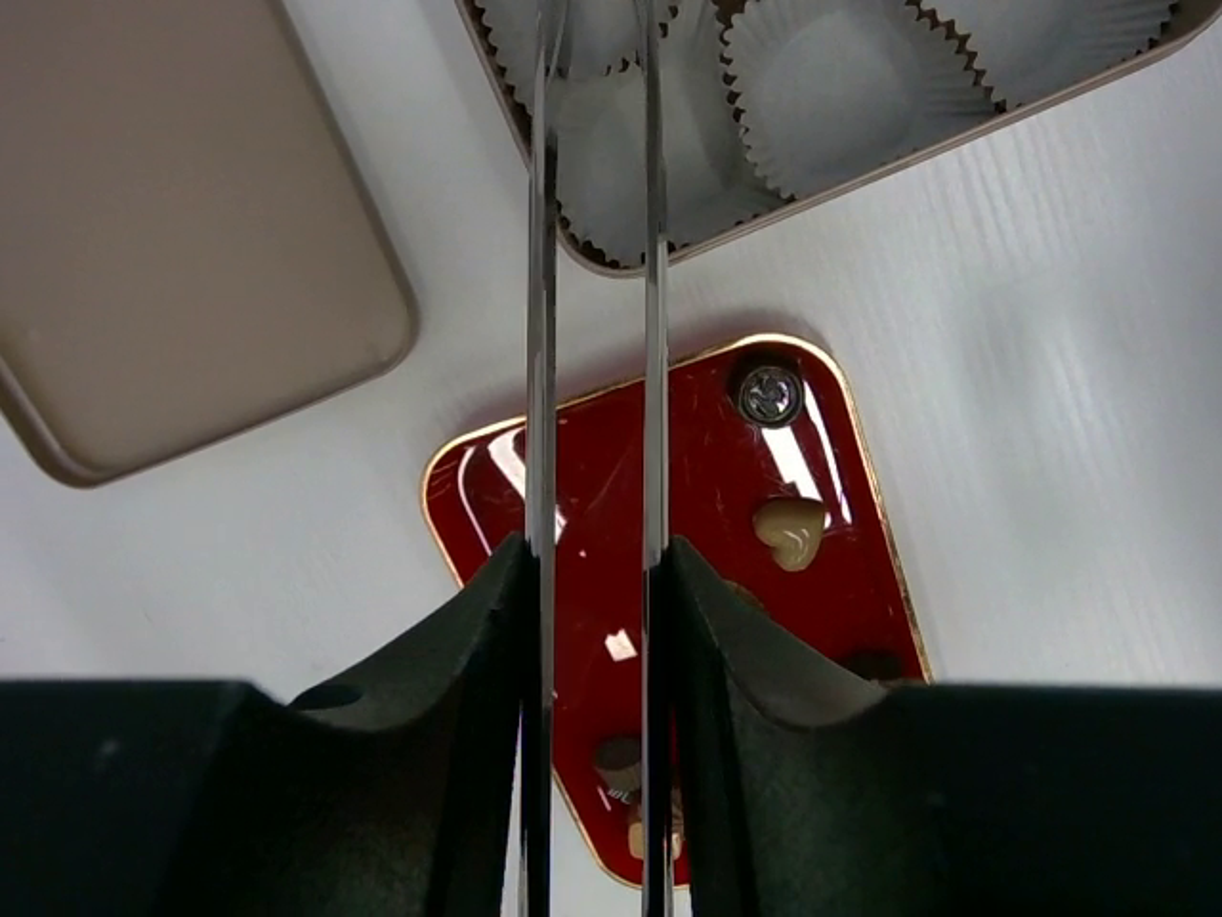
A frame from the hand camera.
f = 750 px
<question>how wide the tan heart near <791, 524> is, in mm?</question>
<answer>25 millimeters</answer>
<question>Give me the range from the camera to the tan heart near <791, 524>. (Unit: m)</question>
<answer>0.288 meters</answer>
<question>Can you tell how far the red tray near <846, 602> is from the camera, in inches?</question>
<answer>12.1 inches</answer>
